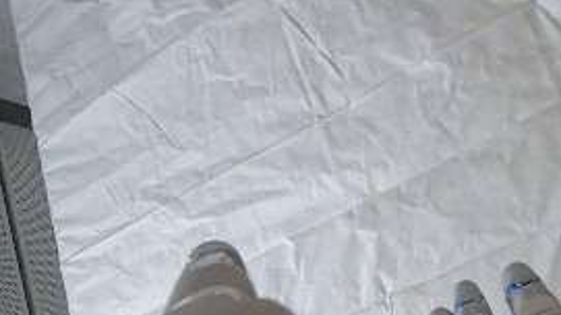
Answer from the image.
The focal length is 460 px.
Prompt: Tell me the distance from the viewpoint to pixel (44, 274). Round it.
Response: 163 cm

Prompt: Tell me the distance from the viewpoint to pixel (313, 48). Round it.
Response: 65 cm

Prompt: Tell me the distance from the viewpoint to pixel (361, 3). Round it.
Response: 63 cm

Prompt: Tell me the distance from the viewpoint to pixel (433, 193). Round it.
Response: 54 cm

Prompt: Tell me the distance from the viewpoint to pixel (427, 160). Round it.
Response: 55 cm

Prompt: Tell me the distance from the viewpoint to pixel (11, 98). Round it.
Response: 181 cm

